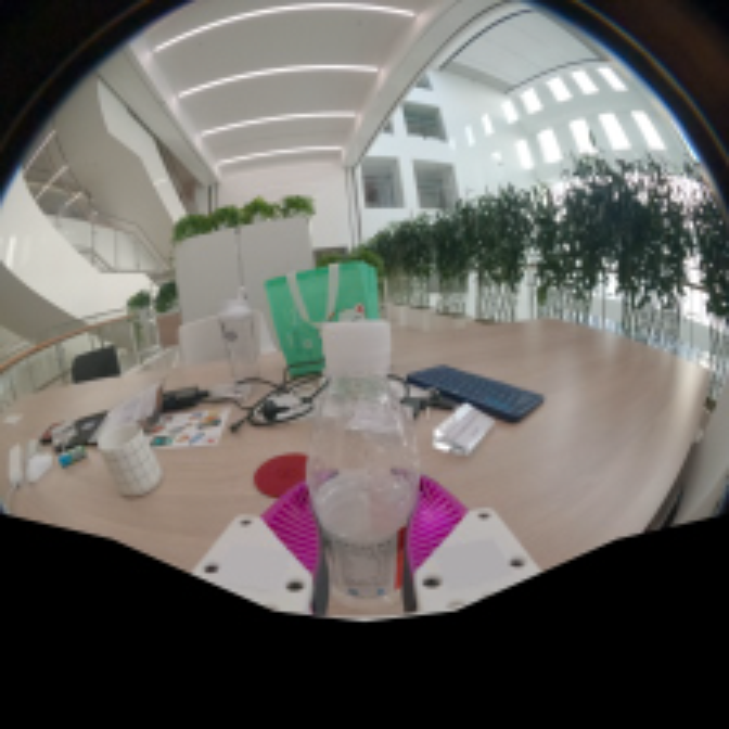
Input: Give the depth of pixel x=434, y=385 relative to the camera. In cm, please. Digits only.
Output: 53.5
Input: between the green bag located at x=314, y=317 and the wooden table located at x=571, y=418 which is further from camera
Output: green bag
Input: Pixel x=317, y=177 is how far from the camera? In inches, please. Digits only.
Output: 227.4
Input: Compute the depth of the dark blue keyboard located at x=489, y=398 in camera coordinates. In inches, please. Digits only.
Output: 17.8
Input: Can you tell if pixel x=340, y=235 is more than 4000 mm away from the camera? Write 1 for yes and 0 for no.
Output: 1
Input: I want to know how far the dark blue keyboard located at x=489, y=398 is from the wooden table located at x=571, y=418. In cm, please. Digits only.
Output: 15.2
